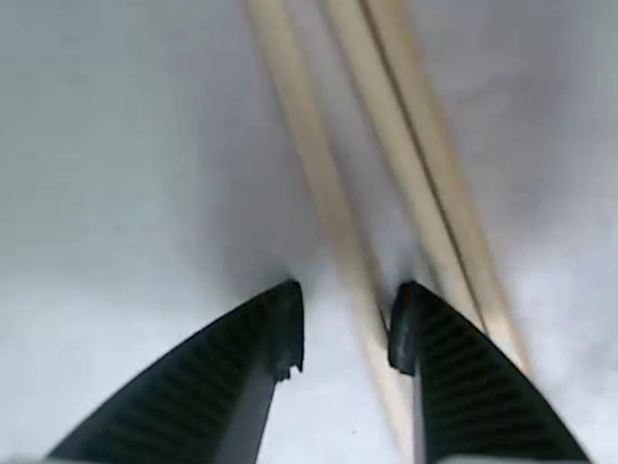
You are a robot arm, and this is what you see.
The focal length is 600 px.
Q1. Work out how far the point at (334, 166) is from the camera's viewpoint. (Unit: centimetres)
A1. Approximately 13.0 cm

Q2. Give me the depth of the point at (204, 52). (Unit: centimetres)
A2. Approximately 12.0 cm

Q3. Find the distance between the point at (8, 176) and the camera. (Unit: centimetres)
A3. Approximately 12.9 cm

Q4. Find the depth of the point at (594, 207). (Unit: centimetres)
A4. Approximately 13.2 cm

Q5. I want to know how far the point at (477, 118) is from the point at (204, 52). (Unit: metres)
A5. Approximately 0.058 m

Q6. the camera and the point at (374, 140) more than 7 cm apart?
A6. Yes

